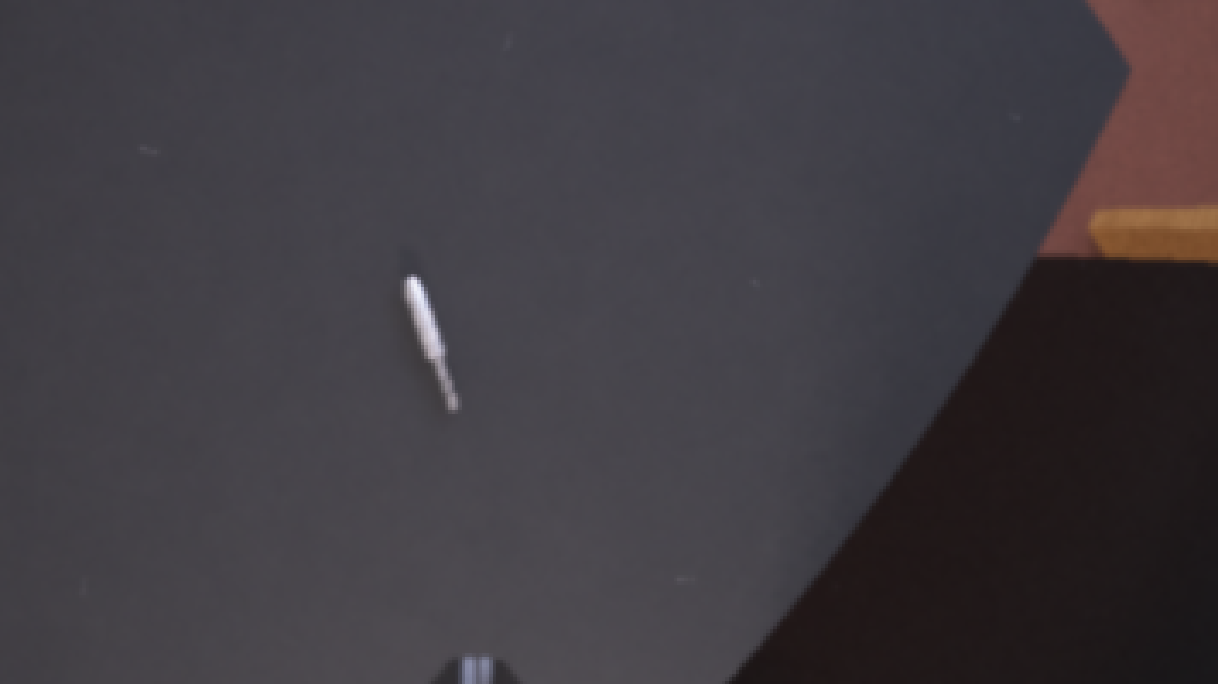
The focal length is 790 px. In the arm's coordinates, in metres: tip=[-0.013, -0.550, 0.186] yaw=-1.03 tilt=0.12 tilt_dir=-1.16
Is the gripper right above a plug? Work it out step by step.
Plug: pixel (429, 336)
Spot straight below the gripper: (420, 427)
Gap right in the picture ≈ 0.003 m
Gap up in the picture ≈ 0.048 m
Picture right, in the arm's axes = (cos(yaw), sin(yaw)) = (cos(-1.03), sin(-1.03)) = (0.515, -0.857)
Picture up, in the arm's axes = (-sin(yaw), cos(yaw)) = (0.857, 0.515)
Move = gap right × picture right + gap up × picture up = 0.003 × (0.515, -0.857) + 0.048 × (0.857, 0.515) = (0.043, 0.022) m
Goal = tip + move = (-0.013, -0.550) + (0.043, 0.022) = (0.030, -0.528) m
Length of the move = √(0.043² + 0.022²) = 0.048 m
Lined up (within 0.02 m)? 0.048 ≥ 0.02, so no
